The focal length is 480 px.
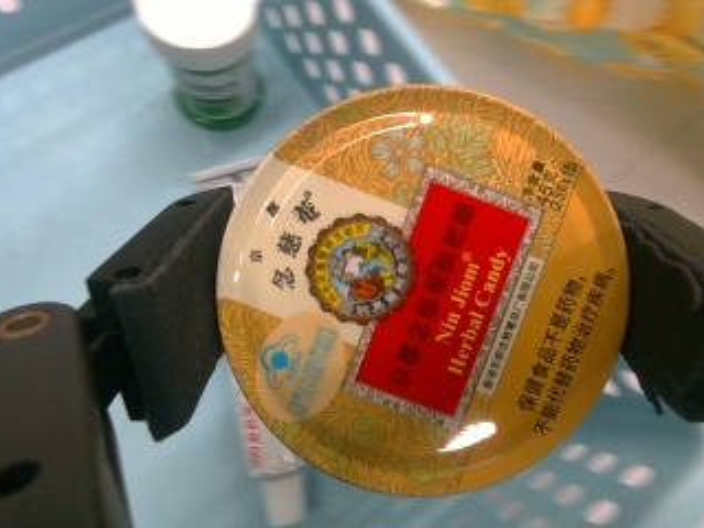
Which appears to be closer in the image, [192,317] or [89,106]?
[192,317]

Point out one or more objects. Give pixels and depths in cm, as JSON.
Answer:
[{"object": "round gold herbal candy tin", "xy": [421, 293], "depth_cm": 7.3}, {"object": "small white-capped green bottle", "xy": [201, 53], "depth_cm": 16.8}]

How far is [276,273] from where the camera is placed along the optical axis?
73mm

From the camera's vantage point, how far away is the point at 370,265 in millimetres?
73

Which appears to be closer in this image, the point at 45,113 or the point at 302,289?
the point at 302,289

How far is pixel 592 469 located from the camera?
0.141m

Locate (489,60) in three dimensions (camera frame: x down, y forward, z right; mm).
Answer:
(-104, 238, 70)

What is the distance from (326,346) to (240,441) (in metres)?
0.132

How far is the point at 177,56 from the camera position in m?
0.170

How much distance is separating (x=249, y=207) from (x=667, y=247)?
65 mm

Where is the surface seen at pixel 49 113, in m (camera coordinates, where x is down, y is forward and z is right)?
(-0.066, 0.215, -0.132)

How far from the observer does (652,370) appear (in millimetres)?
73

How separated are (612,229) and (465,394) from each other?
0.035 m

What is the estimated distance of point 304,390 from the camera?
74mm

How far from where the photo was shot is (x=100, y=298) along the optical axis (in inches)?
2.76

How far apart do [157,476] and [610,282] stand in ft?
0.578

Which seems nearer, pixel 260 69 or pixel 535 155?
pixel 535 155

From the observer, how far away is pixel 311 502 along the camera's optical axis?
18.3 cm
